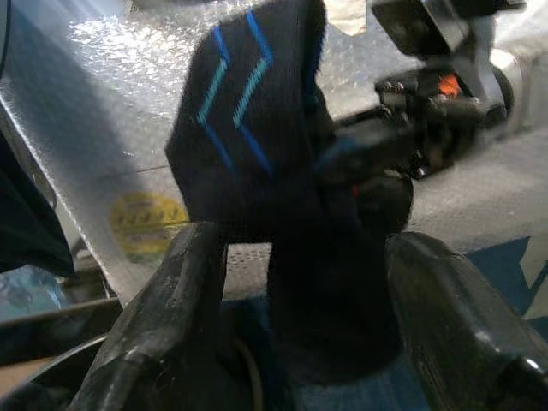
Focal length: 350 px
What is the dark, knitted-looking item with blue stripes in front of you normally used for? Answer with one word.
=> Wearing
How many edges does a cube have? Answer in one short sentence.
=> A cube has 12 edges.
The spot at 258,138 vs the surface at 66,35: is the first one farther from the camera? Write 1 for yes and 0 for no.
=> 0
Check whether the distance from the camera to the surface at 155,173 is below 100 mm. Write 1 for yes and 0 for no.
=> 0
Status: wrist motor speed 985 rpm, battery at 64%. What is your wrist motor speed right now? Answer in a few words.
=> 985 rpm
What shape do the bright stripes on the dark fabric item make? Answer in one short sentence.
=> The stripes bend into zigzags, a bit like chevrons.
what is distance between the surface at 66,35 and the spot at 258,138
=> roughly 212 mm
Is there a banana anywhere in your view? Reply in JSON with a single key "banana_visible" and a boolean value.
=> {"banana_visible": false}
